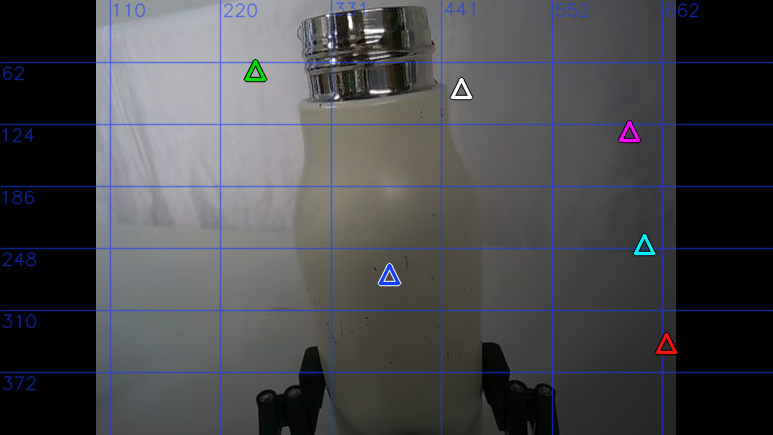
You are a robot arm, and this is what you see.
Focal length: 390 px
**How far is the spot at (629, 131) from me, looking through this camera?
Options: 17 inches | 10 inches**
17 inches

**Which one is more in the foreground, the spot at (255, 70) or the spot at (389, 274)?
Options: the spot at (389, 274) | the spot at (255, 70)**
the spot at (389, 274)

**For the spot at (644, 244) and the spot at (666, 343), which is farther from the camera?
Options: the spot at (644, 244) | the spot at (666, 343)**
the spot at (644, 244)

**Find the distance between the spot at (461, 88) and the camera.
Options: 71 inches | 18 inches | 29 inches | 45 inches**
18 inches

